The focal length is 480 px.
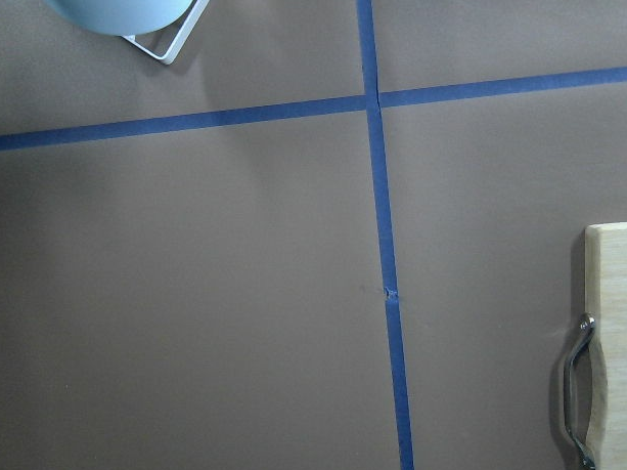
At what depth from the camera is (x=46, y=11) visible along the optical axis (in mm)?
312

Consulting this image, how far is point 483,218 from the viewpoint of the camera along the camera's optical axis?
0.330 metres

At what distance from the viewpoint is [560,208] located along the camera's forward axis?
1.080ft

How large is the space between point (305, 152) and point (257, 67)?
0.064m

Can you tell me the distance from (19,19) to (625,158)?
417mm

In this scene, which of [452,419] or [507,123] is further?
[452,419]

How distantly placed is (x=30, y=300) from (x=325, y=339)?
0.208m

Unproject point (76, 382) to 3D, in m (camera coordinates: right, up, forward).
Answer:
(-0.169, -0.105, 0.339)

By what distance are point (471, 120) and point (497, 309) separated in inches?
5.26

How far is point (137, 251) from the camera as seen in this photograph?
0.329 meters

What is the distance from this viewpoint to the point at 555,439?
1.139 ft

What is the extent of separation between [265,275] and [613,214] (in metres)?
0.247

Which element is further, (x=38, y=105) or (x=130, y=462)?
(x=130, y=462)

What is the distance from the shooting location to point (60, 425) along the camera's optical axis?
342 mm

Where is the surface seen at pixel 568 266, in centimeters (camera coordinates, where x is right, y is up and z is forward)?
(18.0, -2.2, 33.4)

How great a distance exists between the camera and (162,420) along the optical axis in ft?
1.124

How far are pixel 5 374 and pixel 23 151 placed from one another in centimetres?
15.8

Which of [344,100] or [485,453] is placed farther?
[485,453]

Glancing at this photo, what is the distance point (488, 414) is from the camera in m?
0.345

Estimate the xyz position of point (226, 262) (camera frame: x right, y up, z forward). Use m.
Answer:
(-0.060, -0.019, 0.331)

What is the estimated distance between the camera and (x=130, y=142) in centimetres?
32.1
